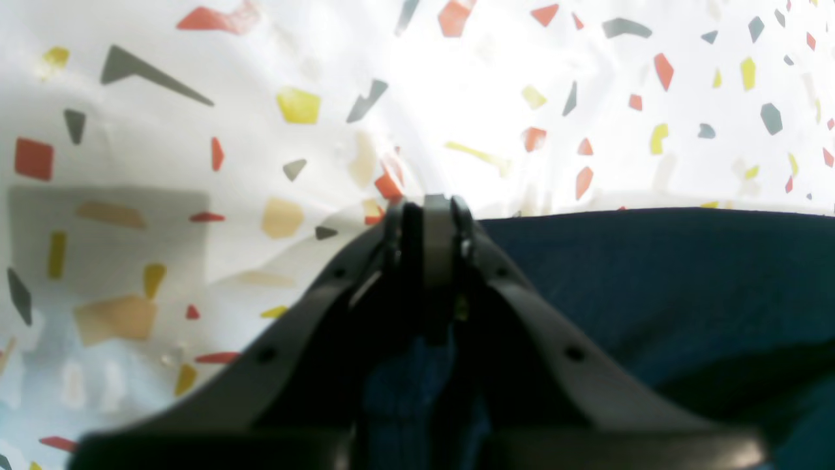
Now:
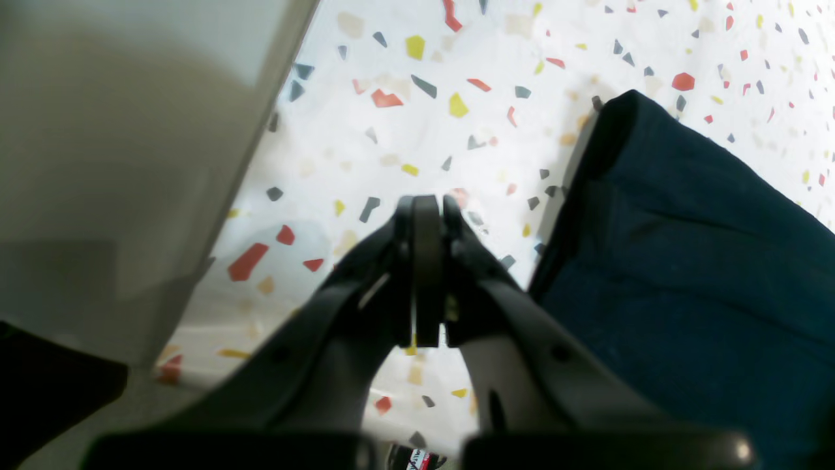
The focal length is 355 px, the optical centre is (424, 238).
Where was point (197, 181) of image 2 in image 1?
out of view
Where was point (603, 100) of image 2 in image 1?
hidden
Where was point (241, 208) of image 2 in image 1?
out of view
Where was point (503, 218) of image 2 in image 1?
out of view
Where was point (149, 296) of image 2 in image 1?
out of view
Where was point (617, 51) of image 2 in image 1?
hidden
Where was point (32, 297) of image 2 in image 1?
out of view
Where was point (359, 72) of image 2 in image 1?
out of view
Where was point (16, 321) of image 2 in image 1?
out of view
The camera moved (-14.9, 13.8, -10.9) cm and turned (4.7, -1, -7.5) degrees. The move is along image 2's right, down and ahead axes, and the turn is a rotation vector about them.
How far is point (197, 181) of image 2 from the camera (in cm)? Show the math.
Same point in image 1: out of view, so can't triangulate
Depth by eye ≈ 16.8 cm
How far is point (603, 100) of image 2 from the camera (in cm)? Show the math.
Same point in image 1: hidden, so can't triangulate
Depth by eye ≈ 21.9 cm
